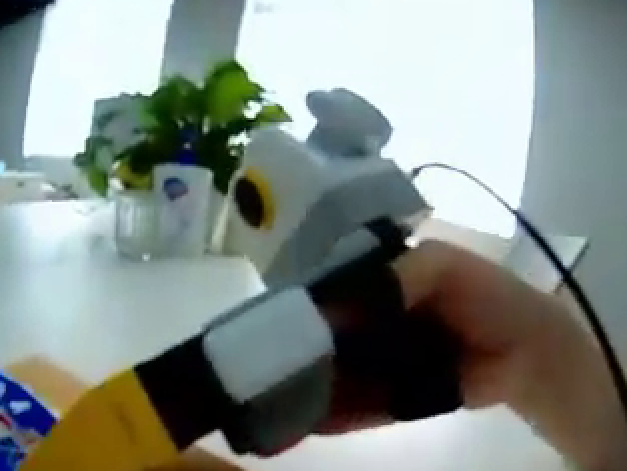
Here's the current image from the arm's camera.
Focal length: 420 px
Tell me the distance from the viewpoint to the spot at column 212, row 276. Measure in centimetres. Close to 53 cm.
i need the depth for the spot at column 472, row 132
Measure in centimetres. The spot at column 472, row 132 sits about 216 cm away.
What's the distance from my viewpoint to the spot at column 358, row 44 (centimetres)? Roughly 232 cm.
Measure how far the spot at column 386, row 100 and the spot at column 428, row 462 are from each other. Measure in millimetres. It comes to 2304 mm.
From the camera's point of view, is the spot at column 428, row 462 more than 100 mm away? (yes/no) yes
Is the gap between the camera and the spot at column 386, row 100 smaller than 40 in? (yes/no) no
